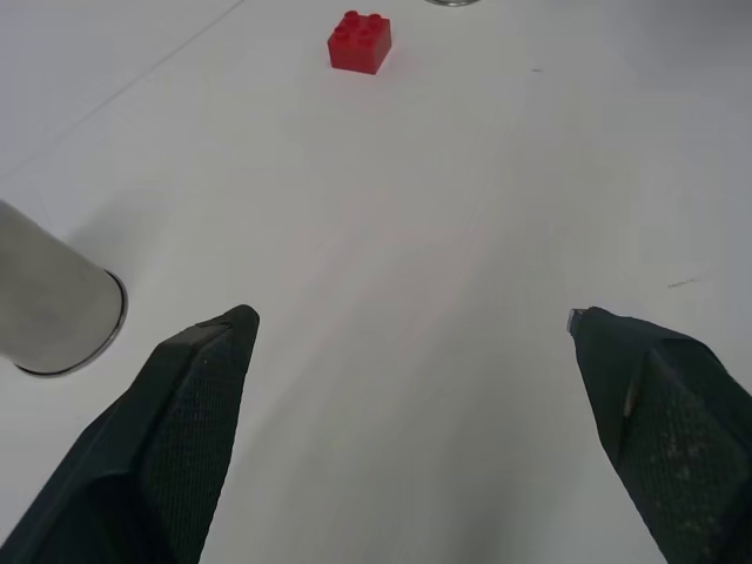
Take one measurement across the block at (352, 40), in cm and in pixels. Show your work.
Real span ~ 3.9 cm
Opposite edges: (329, 37), (390, 46)
Span in the image = sqrt((390 - 329)**2 + (46 - 37)**2) = 62 px
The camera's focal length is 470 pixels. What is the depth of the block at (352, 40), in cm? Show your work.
Distance = focal length * real span / span in the image = 470 * 3.9 / 62 = 29.6 cm
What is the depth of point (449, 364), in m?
0.19
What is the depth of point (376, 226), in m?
0.23
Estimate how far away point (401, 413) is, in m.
0.18
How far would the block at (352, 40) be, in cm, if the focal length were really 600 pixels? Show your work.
Distance = focal length * real span / span in the image = 600 * 3.9 / 62 = 37.7 cm
